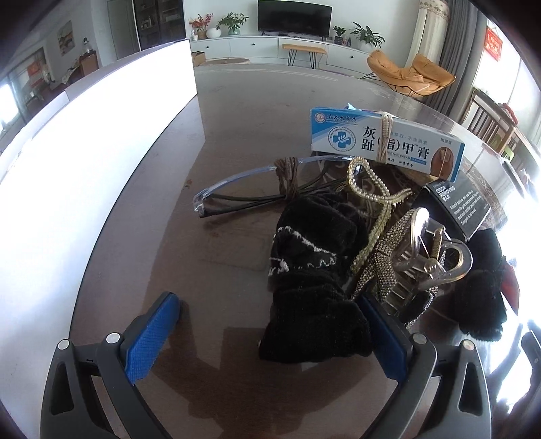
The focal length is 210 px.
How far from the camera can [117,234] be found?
148 millimetres

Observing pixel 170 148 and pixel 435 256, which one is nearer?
pixel 435 256

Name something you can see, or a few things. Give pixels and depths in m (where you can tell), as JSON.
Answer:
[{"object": "blue-white ointment box", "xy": [385, 145], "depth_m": 0.156}, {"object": "bead chain", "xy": [384, 217]}, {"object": "rhinestone hair clip", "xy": [423, 257]}, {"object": "black box", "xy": [456, 206]}, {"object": "black velvet scrunchie", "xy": [314, 270]}, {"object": "tall white bin wall", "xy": [85, 162]}]

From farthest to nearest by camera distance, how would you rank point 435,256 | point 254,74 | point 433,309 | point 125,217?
point 254,74, point 125,217, point 433,309, point 435,256

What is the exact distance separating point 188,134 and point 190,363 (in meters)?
0.233

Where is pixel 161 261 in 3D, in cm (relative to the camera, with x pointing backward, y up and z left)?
(-13.8, -2.0, 7.5)

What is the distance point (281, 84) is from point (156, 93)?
8.96 inches

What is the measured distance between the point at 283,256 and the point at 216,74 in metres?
0.456

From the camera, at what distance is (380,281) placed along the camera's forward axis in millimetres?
103

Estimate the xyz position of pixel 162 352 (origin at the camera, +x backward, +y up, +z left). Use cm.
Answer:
(-10.6, -7.5, 6.5)

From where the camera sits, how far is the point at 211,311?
0.122 m

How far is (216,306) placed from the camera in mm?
124

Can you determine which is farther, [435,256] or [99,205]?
[99,205]

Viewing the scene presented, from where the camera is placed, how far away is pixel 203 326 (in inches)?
4.60

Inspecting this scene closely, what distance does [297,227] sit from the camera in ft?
0.352

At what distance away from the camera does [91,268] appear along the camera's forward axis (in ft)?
0.430

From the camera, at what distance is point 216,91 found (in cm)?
28.8

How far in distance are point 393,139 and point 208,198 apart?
17.5cm
